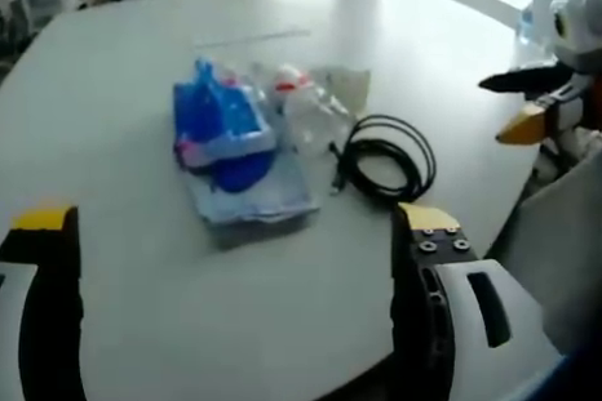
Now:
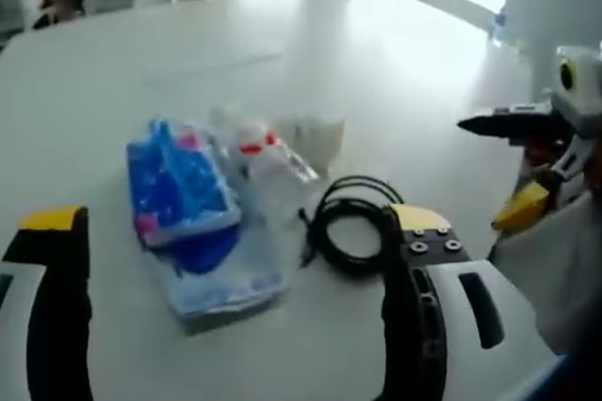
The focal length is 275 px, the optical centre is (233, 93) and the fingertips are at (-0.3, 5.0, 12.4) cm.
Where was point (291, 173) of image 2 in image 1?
[322, 109]
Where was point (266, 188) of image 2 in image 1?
[299, 122]
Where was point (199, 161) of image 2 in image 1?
[239, 97]
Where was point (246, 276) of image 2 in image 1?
[278, 194]
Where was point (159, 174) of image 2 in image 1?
[202, 105]
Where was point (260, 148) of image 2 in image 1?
[294, 87]
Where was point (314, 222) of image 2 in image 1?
[344, 154]
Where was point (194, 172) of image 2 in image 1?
[234, 105]
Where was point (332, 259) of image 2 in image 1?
[362, 188]
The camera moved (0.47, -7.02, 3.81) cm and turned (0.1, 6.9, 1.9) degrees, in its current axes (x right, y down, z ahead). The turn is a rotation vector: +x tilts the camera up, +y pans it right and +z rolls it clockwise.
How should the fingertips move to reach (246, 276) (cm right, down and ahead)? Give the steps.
Match in image 1: (278, 194)
Lens distortion: too large to triangulate
Depth ≈ 20.8 cm
Right of the camera ≈ 1.2 cm
Down from the camera ≈ 16.6 cm
From the fingertips = (right, down, depth) - fingertips = (1.2, 16.6, 20.8) - (-0.3, 5.0, 12.4) = (1.5, 11.6, 8.4) cm
Between the fingers? no
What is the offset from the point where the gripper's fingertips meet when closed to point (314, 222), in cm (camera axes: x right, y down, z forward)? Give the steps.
Match in image 1: (344, 154)
Lens distortion: too large to triangulate
Depth ≈ 24.9 cm
Right of the camera ≈ 8.3 cm
Down from the camera ≈ 13.2 cm
From the fingertips = (right, down, depth) - fingertips = (8.3, 13.2, 24.9) - (-0.3, 5.0, 12.4) = (8.6, 8.2, 12.5) cm
Between the fingers? no
